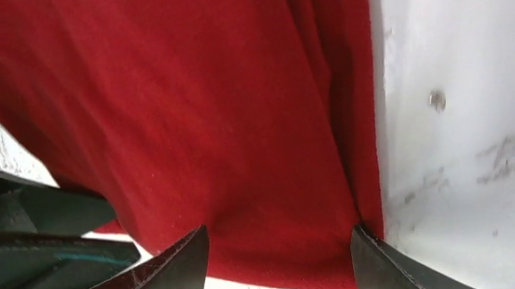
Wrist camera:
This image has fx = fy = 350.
Q: What lateral offset do the fingertips have to make up to be aligned with the red cloth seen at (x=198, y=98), in cm? Format: JSON Count right as positive.
A: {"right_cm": -3.5}
Q: Determine the axial distance between the fingertips and the red cloth. (Unit: cm) Format: JSON
A: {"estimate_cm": 4.7}
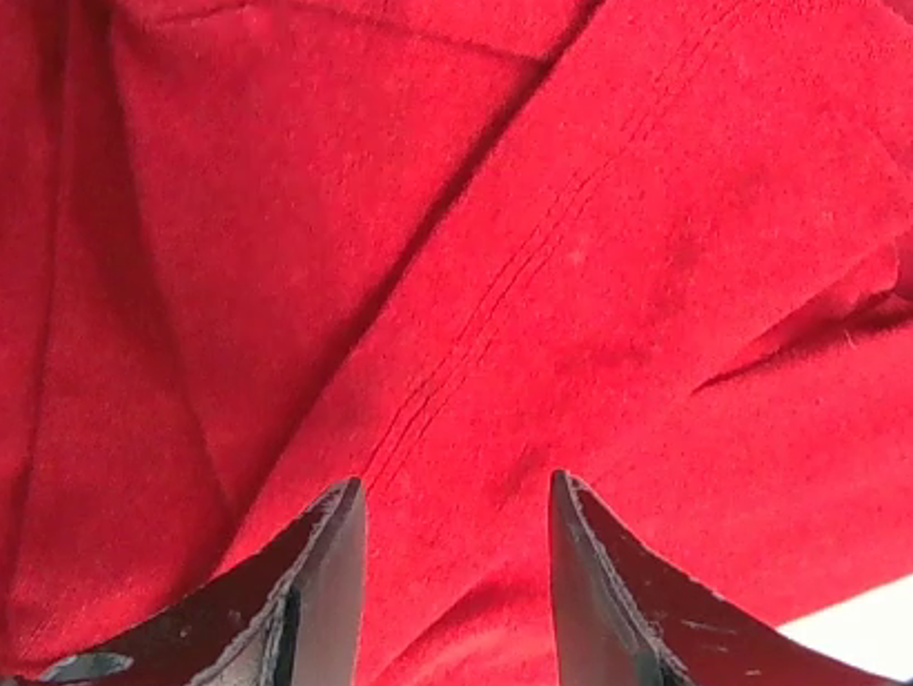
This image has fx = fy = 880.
Q: What lateral offset do the fingertips have to make up to be aligned with the red cloth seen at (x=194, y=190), in cm? Format: JSON Count right as positive.
A: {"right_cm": -4.2}
Q: Determine the axial distance between the fingertips and the red cloth. (Unit: cm) Format: JSON
A: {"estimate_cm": 3.5}
